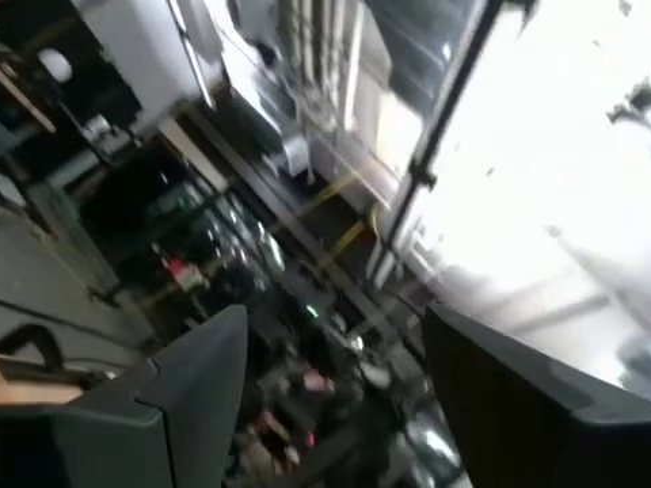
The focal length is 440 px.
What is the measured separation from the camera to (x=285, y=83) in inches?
164.67

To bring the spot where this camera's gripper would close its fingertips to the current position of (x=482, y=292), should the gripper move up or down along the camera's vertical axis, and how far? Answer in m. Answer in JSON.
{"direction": "down", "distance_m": 0.369}

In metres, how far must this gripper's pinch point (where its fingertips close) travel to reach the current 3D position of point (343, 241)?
4.932

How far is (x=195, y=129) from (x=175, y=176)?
62.6 cm

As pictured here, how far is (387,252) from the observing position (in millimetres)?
4341

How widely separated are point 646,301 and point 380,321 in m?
2.702

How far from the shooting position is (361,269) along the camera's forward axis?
195.57 inches

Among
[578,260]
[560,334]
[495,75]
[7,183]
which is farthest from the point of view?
[7,183]

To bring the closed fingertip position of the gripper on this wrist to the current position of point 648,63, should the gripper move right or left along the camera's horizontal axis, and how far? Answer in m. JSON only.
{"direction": "right", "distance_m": 1.215}

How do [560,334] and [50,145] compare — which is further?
[50,145]

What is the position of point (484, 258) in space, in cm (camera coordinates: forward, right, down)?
(329.6, 116.4, 10.5)

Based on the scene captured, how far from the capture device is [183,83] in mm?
4825

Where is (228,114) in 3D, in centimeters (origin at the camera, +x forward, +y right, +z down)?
(517.3, -115.6, -153.7)

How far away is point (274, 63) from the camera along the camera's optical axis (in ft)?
13.412

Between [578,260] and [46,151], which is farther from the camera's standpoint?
[46,151]

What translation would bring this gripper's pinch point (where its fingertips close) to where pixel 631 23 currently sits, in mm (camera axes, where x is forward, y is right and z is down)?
(1570, 1119, -832)

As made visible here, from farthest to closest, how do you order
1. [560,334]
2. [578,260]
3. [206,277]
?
[206,277]
[560,334]
[578,260]

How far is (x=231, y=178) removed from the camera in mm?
4995

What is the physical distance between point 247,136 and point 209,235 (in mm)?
1275

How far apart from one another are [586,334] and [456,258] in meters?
1.017

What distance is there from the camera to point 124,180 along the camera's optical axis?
15.810 feet

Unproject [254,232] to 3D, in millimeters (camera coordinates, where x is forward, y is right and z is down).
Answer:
(4889, -801, -128)

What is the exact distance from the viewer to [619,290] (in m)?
2.551

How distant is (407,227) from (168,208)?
268.4 centimetres

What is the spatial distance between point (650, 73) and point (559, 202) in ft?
2.750

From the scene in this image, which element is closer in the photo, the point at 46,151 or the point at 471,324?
the point at 471,324

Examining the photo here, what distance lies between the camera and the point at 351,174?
4449 mm
